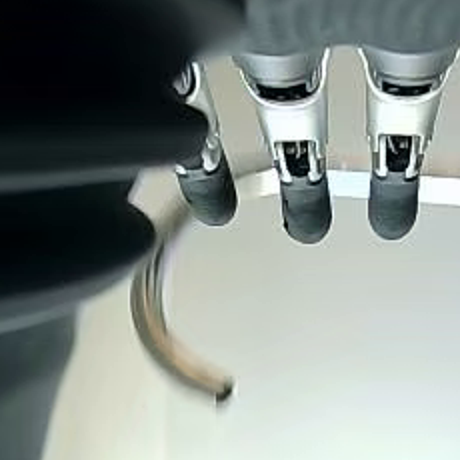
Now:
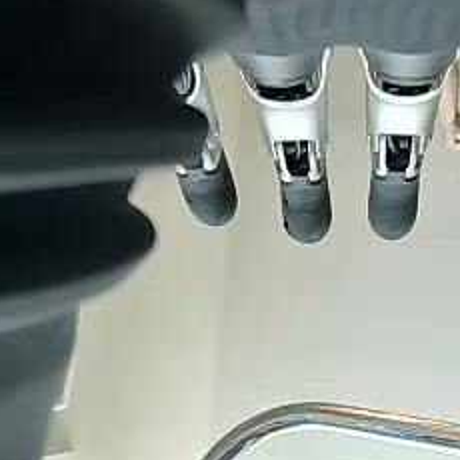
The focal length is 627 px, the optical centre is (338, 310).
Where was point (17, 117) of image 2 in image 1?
on the gripper
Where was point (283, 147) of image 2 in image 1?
on the gripper
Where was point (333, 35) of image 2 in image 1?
on the gripper
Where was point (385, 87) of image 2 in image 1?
on the gripper
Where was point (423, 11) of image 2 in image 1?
on the gripper
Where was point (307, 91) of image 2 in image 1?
on the gripper
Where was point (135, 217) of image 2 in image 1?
on the gripper
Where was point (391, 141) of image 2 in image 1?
on the gripper
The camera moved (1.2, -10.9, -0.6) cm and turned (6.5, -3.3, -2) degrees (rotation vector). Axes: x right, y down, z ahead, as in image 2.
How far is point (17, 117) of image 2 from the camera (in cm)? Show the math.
Same point in image 1: it moves with the camera, so can't triangulate
Depth by eye ~ 4.9 cm
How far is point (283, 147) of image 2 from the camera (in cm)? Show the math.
Same point in image 1: it moves with the camera, so can't triangulate
Depth by eye ~ 14.7 cm
